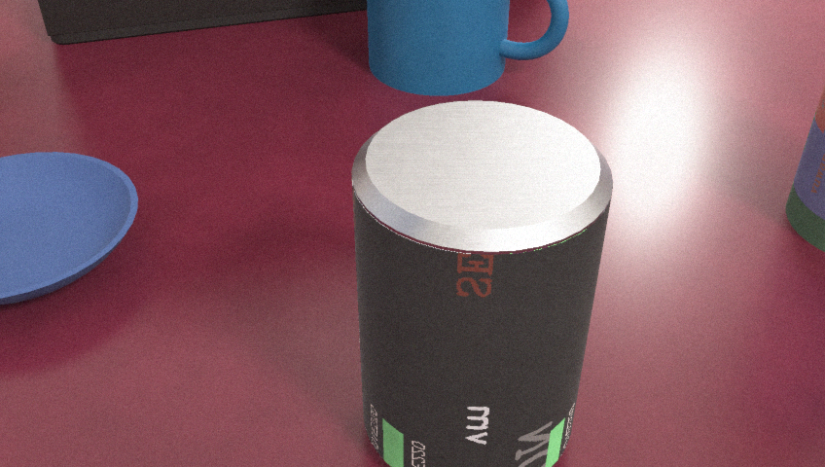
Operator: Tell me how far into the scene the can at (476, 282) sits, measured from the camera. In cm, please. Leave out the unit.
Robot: 22.9
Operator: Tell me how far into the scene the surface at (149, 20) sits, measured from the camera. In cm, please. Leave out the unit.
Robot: 55.6
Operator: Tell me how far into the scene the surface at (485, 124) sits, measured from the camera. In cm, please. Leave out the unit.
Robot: 26.4
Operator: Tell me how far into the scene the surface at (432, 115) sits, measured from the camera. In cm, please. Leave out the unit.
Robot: 26.9
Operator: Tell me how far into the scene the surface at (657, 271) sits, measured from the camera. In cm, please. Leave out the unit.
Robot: 38.1
